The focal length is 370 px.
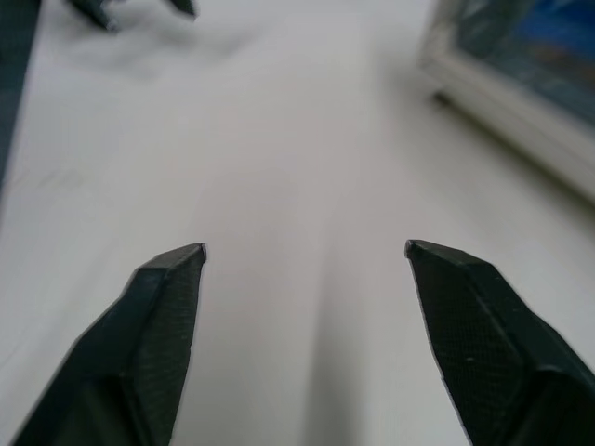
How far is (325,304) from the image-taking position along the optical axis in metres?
0.181

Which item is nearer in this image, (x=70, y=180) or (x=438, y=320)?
(x=438, y=320)

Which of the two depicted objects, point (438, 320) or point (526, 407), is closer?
point (526, 407)

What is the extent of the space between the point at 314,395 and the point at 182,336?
3.78 inches

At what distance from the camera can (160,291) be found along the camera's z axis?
0.068 meters

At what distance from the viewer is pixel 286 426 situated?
0.142 m

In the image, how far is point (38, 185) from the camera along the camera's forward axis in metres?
0.217

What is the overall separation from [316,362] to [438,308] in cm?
9.4

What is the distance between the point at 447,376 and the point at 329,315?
0.337 feet

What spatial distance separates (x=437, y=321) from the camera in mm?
83

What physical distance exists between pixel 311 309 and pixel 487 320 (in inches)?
4.77

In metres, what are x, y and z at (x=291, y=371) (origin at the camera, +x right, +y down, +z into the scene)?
(0.000, 0.065, 0.159)

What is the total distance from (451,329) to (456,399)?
0.044 ft

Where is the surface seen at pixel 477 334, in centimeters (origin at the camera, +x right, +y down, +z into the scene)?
(3.4, 2.1, 6.7)

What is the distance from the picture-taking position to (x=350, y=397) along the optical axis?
152mm

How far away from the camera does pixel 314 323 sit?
17.5 cm

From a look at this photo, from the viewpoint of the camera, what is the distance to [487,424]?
64mm

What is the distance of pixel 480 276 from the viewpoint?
70 mm

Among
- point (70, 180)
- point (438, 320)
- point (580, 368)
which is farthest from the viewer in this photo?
point (70, 180)

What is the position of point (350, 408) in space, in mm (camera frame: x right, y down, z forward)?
(24, 76, 149)

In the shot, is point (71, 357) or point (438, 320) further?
point (438, 320)

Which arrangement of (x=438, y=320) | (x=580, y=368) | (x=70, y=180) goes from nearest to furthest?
(x=580, y=368) → (x=438, y=320) → (x=70, y=180)
